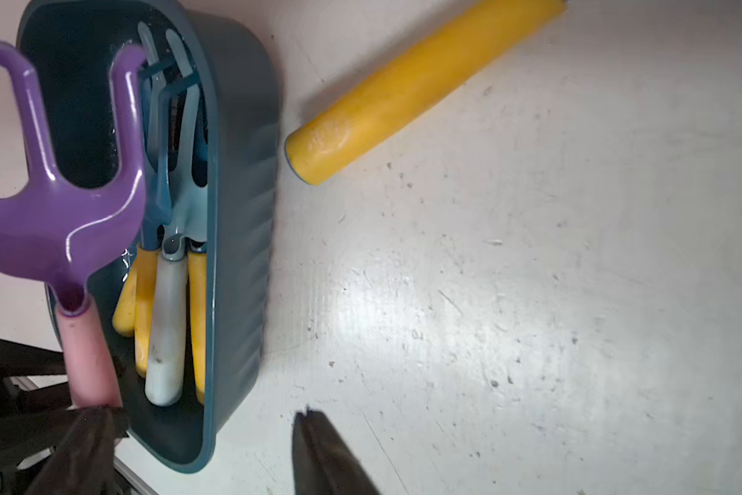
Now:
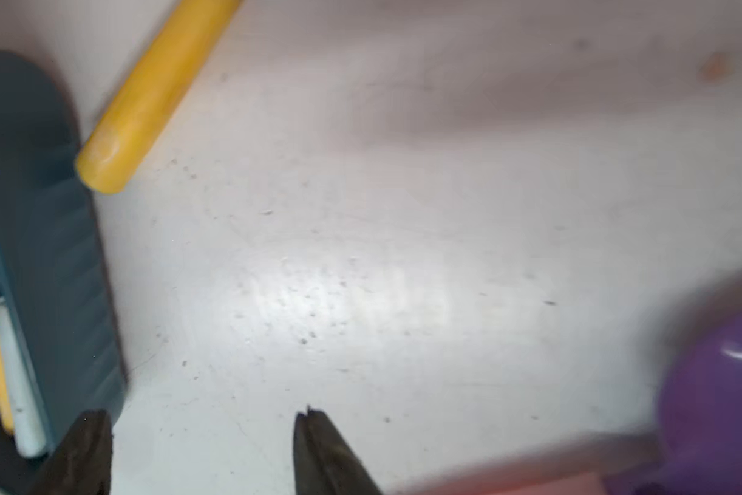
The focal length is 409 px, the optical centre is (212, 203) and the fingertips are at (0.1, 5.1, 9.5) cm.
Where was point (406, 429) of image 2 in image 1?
out of view
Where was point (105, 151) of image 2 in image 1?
[329, 142]
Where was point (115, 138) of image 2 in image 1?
[345, 131]
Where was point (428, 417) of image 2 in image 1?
out of view
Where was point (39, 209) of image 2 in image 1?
[244, 184]
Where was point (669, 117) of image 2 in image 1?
out of view
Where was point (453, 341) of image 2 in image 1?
[715, 440]
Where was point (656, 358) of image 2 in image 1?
out of view
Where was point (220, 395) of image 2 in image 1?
[364, 405]
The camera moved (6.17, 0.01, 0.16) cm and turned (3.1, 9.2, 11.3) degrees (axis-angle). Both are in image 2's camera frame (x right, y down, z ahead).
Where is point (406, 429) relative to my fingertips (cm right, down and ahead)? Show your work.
Match in image 1: out of view, so can't triangulate
Estimated depth: about 17.4 cm
Right of the camera: about 8.3 cm
Down from the camera: about 9.0 cm
From the fingertips = (right, down, depth) - fingertips = (8.3, 9.0, 17.4) - (0.1, 5.1, 9.5) = (8.2, 3.9, 7.9) cm
Between the fingers? no
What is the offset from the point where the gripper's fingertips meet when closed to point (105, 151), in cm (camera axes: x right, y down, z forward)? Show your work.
Match in image 1: (329, 142)
Lens distortion: small
With the camera's turn undone = (329, 142) rotated by (-3.1, -9.2, -11.3) degrees = (249, 151)
Parallax in x = 249 - 105 = 144 px
Pixels from centre = 249 - 212 = 37 px
Depth = (focal length * move right - pixels from centre * move ahead) / parallax = (409 * 6.17 - 37 * 0.16) / 144 = (2523.53 - 5.92) / 144 = 2517.61 / 144 = 17.5 cm
Right of the camera = (x - centre x) * depth / focal length = (105 - 212) * 17.5 / 409 = -4.6 cm
Down from the camera = (y - centre y) * depth / focal length = (151 - 203) * 17.5 / 409 = -2.2 cm
From the fingertips = (right, down, depth) - fingertips = (-4.6, -2.2, 17.5) - (0.1, 5.1, 9.5) = (-4.7, -7.3, 8.0) cm
Between the fingers? no
